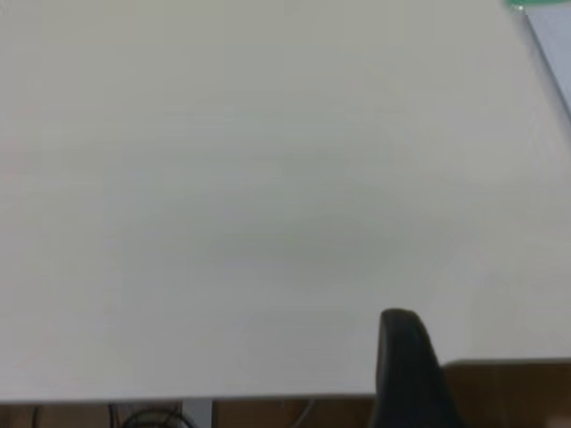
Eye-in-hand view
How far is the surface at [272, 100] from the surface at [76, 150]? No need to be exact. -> About 197 millimetres.
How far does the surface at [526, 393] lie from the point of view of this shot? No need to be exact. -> That's 1112 millimetres.
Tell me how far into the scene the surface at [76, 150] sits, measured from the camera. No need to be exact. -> It's roughly 565 millimetres from the lens.
